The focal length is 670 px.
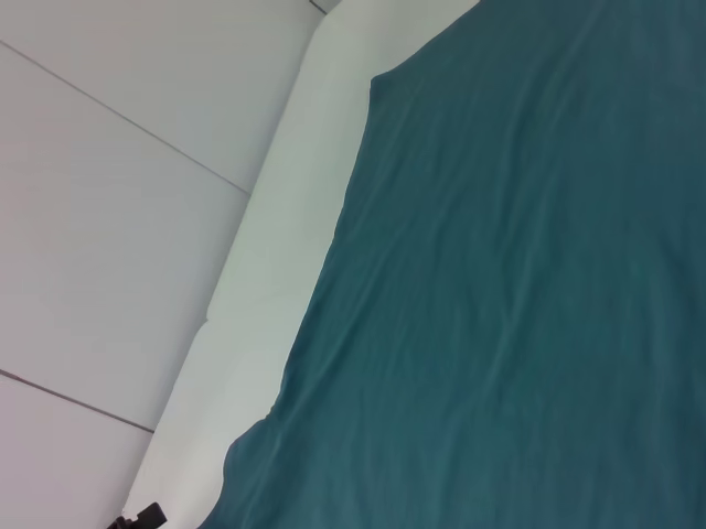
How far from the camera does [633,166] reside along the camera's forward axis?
40.8 centimetres

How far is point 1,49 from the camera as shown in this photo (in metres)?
0.86

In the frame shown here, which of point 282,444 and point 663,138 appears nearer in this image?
point 663,138

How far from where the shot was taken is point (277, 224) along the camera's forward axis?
2.857ft

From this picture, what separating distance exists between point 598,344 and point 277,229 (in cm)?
55.8

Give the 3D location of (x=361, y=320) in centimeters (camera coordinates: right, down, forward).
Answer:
(0.1, 4.6, 57.9)

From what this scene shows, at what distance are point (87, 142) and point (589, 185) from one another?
0.71m

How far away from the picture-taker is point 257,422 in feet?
2.10

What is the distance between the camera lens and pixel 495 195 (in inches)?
20.04

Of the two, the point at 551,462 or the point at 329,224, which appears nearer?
the point at 551,462

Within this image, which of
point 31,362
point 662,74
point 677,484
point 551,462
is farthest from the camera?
point 31,362

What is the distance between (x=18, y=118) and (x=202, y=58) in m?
0.29

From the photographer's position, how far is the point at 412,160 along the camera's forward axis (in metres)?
0.65

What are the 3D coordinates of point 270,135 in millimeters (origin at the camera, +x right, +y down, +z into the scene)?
(-144, -215, 1084)

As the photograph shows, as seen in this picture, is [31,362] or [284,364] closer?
[284,364]

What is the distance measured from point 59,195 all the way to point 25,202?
4.1cm

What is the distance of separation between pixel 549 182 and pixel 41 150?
2.253 ft

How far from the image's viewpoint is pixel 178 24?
1.01 meters

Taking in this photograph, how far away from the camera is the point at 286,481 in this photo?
0.54 m

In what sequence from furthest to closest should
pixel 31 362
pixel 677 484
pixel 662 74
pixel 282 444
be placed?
pixel 31 362, pixel 282 444, pixel 662 74, pixel 677 484

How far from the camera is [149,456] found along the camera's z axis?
84.2 cm

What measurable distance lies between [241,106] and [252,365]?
49.8 cm

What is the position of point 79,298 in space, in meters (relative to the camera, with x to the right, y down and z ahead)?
(-0.360, 0.040, 0.866)
